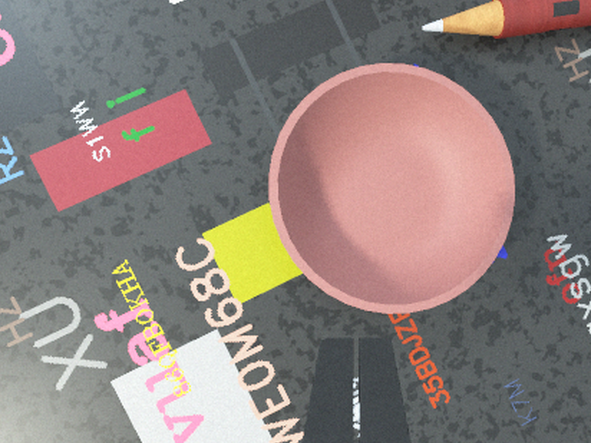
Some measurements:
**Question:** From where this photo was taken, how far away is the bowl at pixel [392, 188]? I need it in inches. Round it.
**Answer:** About 8 in.

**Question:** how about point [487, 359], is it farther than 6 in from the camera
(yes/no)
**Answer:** Yes.

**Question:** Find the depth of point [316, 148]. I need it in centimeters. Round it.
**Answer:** About 20 cm.

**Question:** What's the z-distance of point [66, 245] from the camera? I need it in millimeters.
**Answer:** About 204 mm.

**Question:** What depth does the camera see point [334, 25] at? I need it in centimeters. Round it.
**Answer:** About 21 cm.

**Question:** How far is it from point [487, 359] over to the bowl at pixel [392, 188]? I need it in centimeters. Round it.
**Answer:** About 8 cm.

